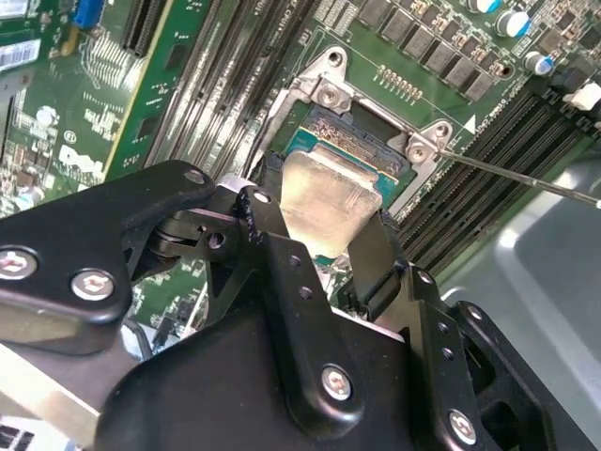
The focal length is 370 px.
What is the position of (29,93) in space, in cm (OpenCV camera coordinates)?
(-11.2, -5.4, 15.4)

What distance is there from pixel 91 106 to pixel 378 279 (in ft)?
0.451

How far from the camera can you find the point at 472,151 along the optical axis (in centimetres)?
16.6

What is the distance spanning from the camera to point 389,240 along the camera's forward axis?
13.5 centimetres

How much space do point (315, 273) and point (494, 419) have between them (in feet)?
0.189

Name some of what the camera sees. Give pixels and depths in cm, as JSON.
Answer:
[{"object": "cpu", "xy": [329, 197], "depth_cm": 14.6}, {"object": "thin steel lever rod", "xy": [526, 178], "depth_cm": 11.8}]

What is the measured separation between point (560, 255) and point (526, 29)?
0.094 m

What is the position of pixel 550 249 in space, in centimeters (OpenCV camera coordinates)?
(11.4, 1.2, 16.7)

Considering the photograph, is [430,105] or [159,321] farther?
[159,321]

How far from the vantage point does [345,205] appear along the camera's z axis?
0.148m

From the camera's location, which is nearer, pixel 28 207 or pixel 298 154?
pixel 298 154

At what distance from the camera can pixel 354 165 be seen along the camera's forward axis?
0.468 ft

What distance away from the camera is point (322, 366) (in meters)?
0.063

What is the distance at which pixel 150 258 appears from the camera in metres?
0.096

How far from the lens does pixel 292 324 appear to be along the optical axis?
0.069 meters

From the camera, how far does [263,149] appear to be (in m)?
0.166

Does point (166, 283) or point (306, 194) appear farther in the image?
point (166, 283)

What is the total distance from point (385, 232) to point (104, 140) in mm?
128
